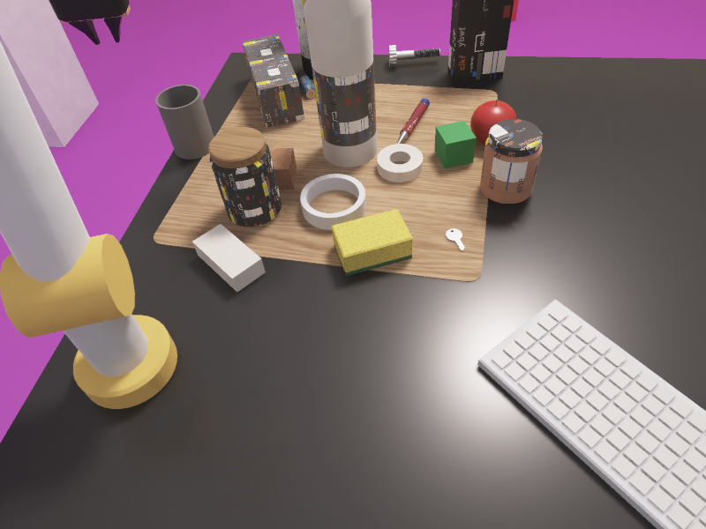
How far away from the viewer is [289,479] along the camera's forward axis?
0.548 meters

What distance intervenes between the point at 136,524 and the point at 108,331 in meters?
0.188

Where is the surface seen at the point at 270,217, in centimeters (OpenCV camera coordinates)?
(-11.8, -6.7, 78.1)

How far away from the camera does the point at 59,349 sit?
67.1cm

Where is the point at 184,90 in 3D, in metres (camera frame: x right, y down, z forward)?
(-0.271, -0.280, 0.880)

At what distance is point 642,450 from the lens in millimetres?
529

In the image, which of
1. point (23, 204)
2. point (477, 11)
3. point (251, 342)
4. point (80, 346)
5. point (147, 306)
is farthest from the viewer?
point (477, 11)

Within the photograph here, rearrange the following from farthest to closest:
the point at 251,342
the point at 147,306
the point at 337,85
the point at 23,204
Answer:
the point at 337,85, the point at 147,306, the point at 251,342, the point at 23,204

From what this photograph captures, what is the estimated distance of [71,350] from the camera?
669 mm

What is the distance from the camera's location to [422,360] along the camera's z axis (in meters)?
0.626

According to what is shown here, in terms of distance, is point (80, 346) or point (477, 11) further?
point (477, 11)

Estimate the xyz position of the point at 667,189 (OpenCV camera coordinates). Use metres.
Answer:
(0.449, -0.108, 0.782)

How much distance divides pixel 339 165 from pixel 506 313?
36.1 centimetres

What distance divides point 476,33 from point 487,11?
0.123ft

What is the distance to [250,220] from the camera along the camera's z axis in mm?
771

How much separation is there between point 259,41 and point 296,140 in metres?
0.229

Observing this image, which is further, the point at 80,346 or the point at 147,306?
the point at 147,306

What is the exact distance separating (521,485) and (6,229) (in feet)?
1.706

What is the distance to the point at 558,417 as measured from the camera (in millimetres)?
553

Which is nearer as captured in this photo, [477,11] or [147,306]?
[147,306]

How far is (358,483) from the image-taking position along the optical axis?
21.27 inches

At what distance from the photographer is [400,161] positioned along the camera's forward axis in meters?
0.861

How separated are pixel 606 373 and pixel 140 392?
0.502 metres
